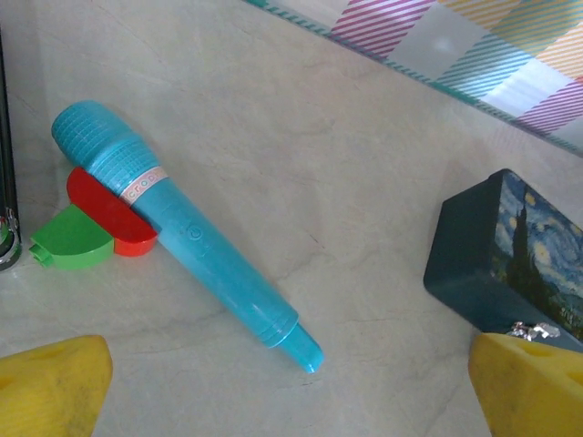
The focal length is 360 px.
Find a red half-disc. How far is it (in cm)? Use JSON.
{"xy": [110, 214], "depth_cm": 21.5}
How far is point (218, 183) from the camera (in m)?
0.29
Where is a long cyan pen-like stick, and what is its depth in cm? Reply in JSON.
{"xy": [183, 228], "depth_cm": 22.8}
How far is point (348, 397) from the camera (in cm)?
27.1
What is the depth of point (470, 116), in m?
0.50
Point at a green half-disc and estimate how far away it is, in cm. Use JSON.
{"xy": [74, 240], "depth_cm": 20.1}
